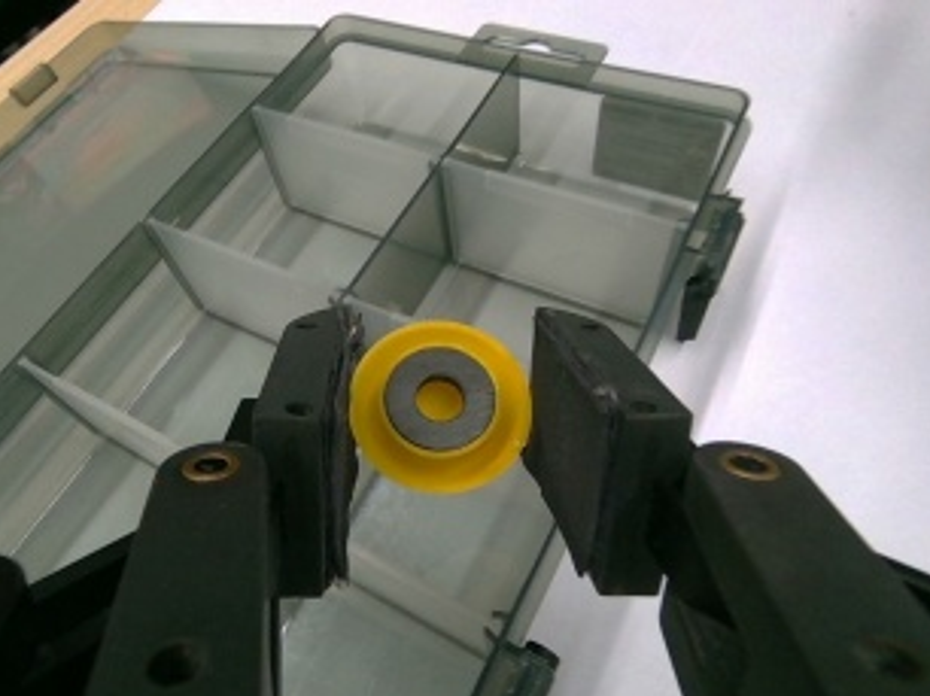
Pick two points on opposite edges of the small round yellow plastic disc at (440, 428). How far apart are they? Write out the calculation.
Actual size ≈ 2.4 cm
Endpoints: (440, 323), (440, 490)
Size in the image = 490 - 323 = 167 px
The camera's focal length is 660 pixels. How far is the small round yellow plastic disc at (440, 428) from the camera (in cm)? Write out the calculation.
Depth = focal length × actual size / size in the image = 660 × 2.4 / 167 = 9.5 cm
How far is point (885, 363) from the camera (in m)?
0.17
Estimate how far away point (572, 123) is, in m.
0.20
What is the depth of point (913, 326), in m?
0.17
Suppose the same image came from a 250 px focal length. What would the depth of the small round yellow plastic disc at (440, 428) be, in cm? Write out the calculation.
Depth = focal length × actual size / size in the image = 250 × 2.4 / 167 = 3.6 cm
